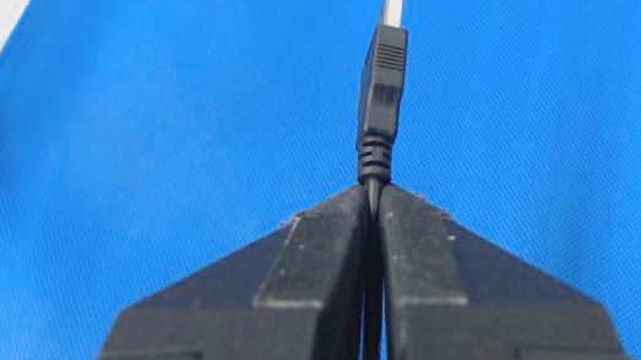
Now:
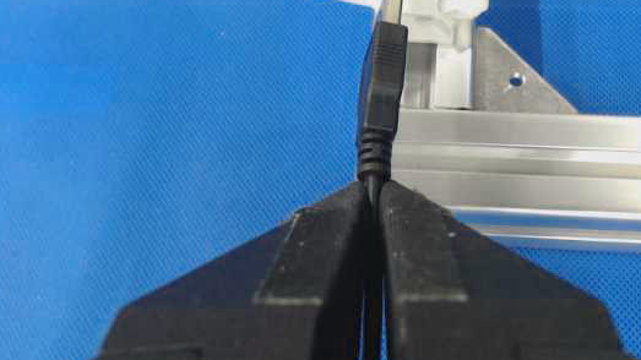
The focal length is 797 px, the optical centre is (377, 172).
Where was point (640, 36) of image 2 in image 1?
out of view
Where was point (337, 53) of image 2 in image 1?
out of view
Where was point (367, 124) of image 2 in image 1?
moved
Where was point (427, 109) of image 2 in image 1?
out of view
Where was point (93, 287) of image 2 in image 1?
out of view
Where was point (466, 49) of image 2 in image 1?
out of view
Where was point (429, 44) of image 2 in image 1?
out of view
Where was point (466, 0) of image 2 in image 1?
out of view
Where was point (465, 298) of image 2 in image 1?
on the gripper
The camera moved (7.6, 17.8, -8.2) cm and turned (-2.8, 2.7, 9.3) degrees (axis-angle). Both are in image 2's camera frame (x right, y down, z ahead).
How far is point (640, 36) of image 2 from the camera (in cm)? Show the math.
Same point in image 1: out of view, so can't triangulate
Depth by eye ≈ 25.5 cm
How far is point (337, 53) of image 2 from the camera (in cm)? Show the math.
Same point in image 1: out of view, so can't triangulate
Depth by eye ≈ 25.9 cm
